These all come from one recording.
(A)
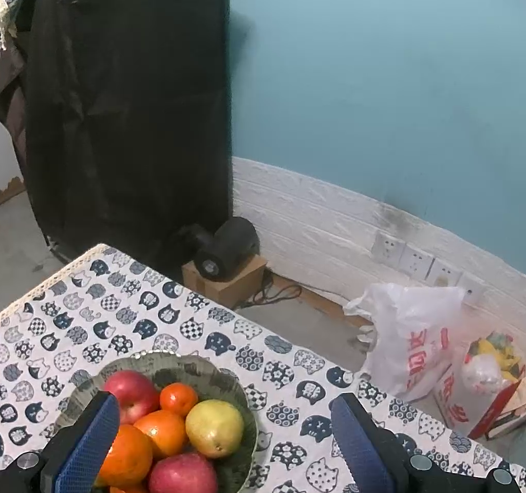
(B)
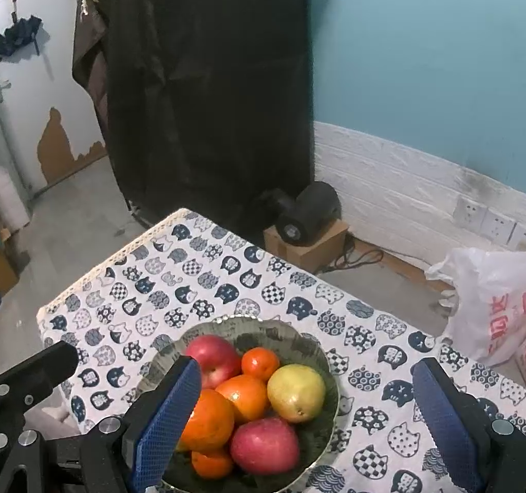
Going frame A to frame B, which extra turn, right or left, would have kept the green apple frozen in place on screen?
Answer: right
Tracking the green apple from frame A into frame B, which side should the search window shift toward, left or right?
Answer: right
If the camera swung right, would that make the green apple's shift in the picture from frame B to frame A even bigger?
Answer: yes
